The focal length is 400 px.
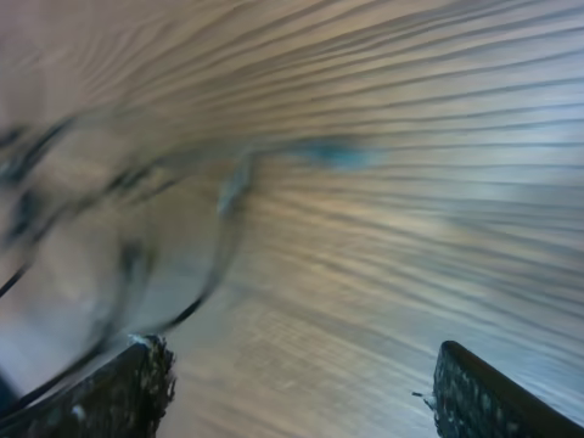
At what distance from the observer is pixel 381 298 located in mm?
219

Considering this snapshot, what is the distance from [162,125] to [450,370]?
309 mm

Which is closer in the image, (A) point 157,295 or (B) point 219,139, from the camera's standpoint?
(B) point 219,139

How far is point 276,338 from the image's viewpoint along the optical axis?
0.906 feet

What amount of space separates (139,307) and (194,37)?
0.834ft

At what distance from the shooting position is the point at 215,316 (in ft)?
1.040

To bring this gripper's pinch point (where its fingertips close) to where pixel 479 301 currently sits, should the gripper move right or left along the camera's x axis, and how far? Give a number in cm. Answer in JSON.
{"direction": "right", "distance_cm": 8.6}

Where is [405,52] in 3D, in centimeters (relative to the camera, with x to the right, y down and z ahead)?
(5.7, -8.3, 19.4)

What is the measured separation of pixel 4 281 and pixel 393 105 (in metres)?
0.738

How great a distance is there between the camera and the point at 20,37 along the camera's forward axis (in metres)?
0.515

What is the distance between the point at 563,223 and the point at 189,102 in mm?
261

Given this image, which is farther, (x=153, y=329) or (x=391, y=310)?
(x=153, y=329)

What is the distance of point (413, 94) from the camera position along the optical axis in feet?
0.638

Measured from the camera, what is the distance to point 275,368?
0.917 feet

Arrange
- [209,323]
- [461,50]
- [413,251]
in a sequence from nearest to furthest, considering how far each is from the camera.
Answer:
1. [461,50]
2. [413,251]
3. [209,323]

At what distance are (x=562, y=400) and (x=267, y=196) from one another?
0.192 metres

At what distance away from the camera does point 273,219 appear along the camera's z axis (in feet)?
0.869

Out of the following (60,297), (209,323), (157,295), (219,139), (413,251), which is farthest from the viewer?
(60,297)

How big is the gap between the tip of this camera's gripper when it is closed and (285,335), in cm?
18.1

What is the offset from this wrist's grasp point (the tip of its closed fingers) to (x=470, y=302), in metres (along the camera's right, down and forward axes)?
(0.083, 0.006, 0.093)

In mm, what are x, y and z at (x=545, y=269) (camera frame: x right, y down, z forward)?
(110, 22, 165)

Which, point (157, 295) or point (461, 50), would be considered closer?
point (461, 50)

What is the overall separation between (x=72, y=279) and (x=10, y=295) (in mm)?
265

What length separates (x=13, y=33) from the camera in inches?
20.84

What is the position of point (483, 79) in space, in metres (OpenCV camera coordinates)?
(0.086, -0.063, 0.173)

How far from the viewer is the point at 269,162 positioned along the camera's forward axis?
0.262 m

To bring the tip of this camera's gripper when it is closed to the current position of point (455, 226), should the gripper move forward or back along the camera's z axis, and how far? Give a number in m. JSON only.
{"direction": "forward", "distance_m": 0.093}
